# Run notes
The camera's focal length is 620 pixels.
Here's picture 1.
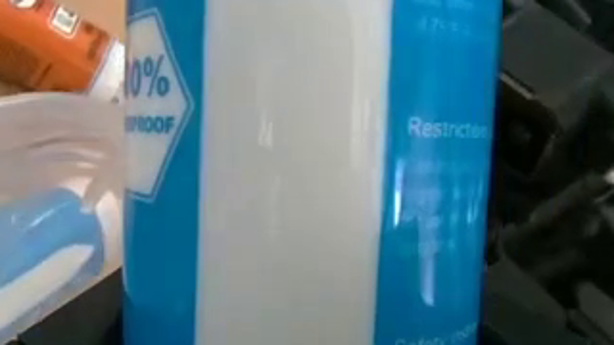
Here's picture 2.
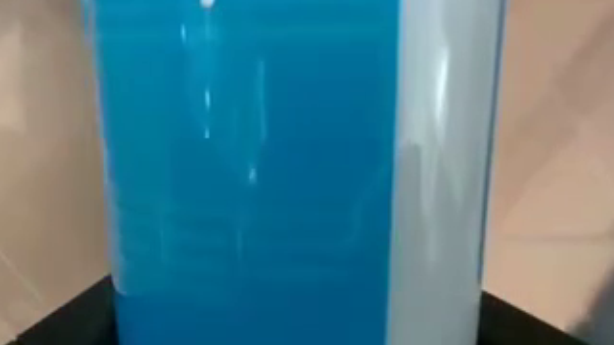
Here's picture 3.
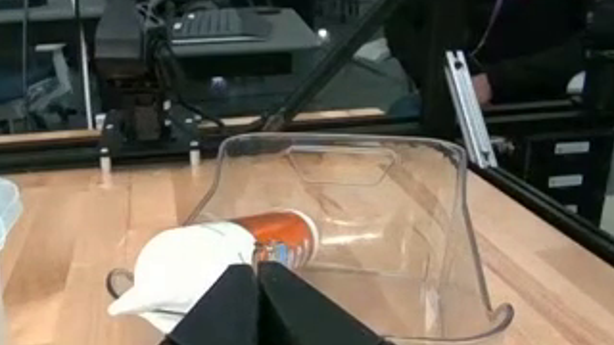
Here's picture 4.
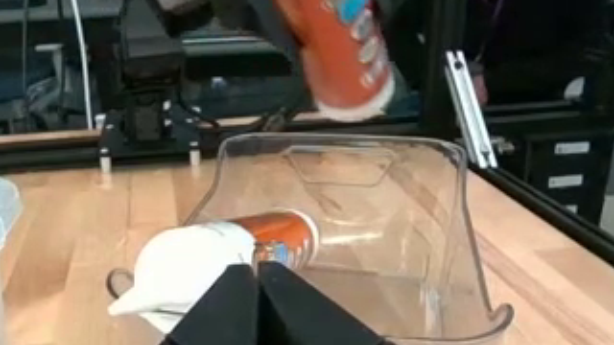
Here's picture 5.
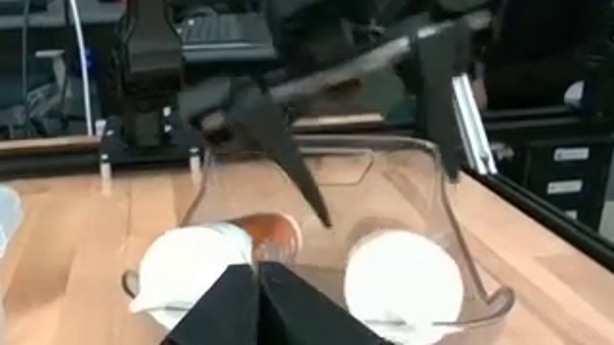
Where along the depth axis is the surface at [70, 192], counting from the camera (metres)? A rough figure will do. 0.66 metres
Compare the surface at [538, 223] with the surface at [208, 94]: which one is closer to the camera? the surface at [208, 94]
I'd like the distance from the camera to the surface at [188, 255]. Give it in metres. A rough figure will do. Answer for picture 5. 0.29 metres
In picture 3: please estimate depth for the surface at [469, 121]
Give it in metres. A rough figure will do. 0.75 metres
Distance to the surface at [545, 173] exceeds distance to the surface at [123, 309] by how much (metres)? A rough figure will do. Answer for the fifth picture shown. 0.40 metres
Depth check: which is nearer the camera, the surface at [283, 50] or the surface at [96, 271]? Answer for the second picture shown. the surface at [283, 50]
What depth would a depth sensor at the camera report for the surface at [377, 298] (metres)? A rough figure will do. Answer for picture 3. 0.46 metres
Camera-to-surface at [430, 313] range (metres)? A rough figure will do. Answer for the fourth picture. 0.44 metres
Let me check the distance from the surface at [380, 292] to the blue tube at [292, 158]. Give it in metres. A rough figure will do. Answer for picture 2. 0.02 metres
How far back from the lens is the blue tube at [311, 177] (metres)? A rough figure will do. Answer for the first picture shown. 0.07 metres
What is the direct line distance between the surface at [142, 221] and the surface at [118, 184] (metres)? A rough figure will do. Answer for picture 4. 0.11 metres
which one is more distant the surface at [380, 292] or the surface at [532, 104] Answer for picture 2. the surface at [532, 104]
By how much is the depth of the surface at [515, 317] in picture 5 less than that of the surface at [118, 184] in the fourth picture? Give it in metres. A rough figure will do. 0.21 metres
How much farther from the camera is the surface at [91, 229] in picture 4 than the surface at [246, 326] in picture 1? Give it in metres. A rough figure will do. 0.48 metres
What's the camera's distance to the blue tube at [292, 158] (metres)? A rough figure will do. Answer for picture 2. 0.06 metres
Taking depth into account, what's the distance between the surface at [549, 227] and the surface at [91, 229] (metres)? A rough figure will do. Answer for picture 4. 0.41 metres
